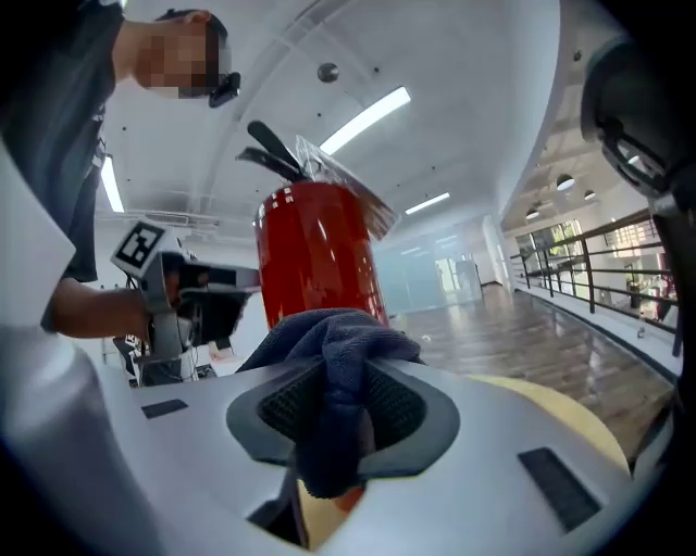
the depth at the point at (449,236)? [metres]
roughly 4.618 m
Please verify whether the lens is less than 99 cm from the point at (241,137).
no
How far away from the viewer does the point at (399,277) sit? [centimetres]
roughly 551.8 cm
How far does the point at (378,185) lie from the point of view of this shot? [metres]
roughly 4.169 m
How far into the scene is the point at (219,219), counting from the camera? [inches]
roughly 110.8 in
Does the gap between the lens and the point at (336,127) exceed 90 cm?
yes
